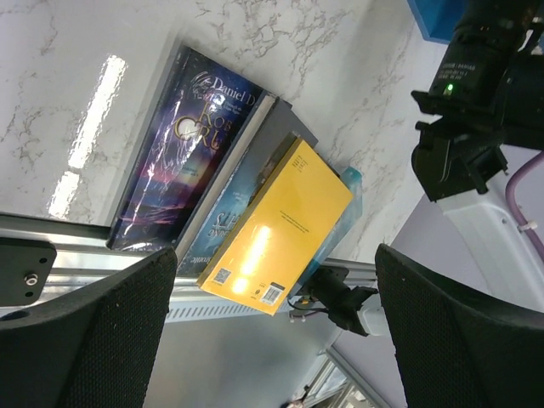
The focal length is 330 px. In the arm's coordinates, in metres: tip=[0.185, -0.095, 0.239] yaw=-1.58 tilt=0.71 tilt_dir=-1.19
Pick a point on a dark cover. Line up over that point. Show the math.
Dark cover: pixel (206, 101)
Going straight down, the gripper lands at: (113, 106)
Offset right in the image: about 0.082 m
Offset up in the image: about -0.007 m
Image right, in the arm's axes = (cos(yaw), sin(yaw)) = (cos(-1.58), sin(-1.58)) = (-0.009, -1.000)
Image up, in the arm's axes = (-sin(yaw), cos(yaw)) = (1.000, -0.009)
Move = offset right * image right + offset up * image up = 0.082 * (-0.009, -1.000) + (-0.007) * (1.000, -0.009) = (-0.008, -0.082) m
New position = tip + move = (0.185, -0.095) + (-0.008, -0.082) = (0.177, -0.177) m
Distance to move = sqrt((-0.008)^2 + (-0.082)^2) = 0.082 m
Lined up before moving (within 0.02 m)? 0.082 >= 0.02, so no
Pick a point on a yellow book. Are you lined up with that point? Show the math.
Yellow book: pixel (259, 263)
Going straight down, the gripper lands at: (113, 106)
Offset right in the image: about 0.105 m
Offset up in the image: about -0.212 m
Image right, in the arm's axes = (cos(yaw), sin(yaw)) = (cos(-1.58), sin(-1.58)) = (-0.009, -1.000)
Image up, in the arm's axes = (-sin(yaw), cos(yaw)) = (1.000, -0.009)
Move = offset right * image right + offset up * image up = 0.105 * (-0.009, -1.000) + (-0.212) * (1.000, -0.009) = (-0.213, -0.103) m
New position = tip + move = (0.185, -0.095) + (-0.213, -0.103) = (-0.028, -0.198) m
Distance to move = sqrt((-0.213)^2 + (-0.103)^2) = 0.237 m
Lined up (within 0.02 m)? 0.237 >= 0.02, so no
